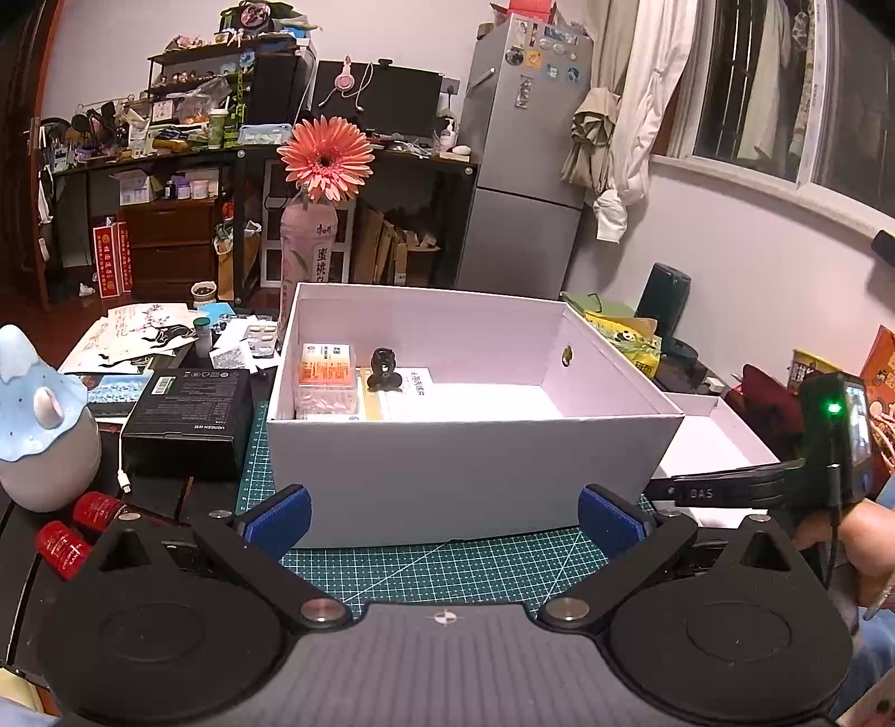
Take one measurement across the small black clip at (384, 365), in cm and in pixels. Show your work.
Physical span ≈ 4.2 cm
Endpoints: (384, 348), (384, 391)
Span in pixels = 391 − 348 = 43 px
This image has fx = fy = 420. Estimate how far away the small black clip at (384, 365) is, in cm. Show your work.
Depth = focal length × physical span ÷ span in pixels = 420 × 4.2 ÷ 43 = 41.0 cm
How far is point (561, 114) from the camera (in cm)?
137.4
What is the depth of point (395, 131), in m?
1.710
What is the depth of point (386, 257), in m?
1.695
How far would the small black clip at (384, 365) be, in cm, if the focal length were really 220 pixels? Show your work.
Depth = focal length × physical span ÷ span in pixels = 220 × 4.2 ÷ 43 = 21.5 cm
